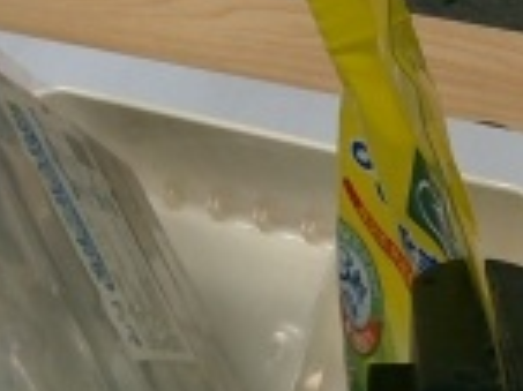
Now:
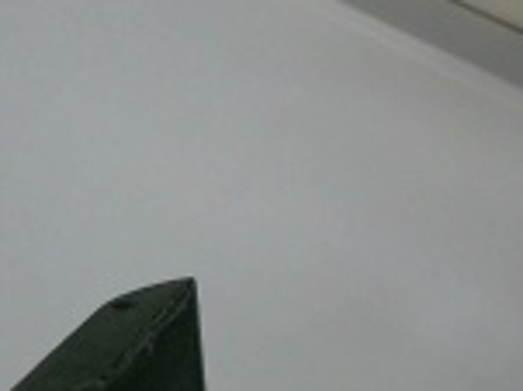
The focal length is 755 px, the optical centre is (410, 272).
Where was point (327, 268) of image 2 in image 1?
out of view
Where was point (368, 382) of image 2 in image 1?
out of view
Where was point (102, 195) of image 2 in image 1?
out of view
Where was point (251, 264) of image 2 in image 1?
out of view
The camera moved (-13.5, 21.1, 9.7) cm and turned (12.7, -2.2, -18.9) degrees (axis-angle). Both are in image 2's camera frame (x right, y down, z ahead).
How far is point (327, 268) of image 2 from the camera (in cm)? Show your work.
Same point in image 1: out of view, so can't triangulate
Depth by eye ≈ 18.4 cm
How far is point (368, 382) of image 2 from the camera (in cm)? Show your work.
Same point in image 1: out of view, so can't triangulate
Depth by eye ≈ 16.9 cm
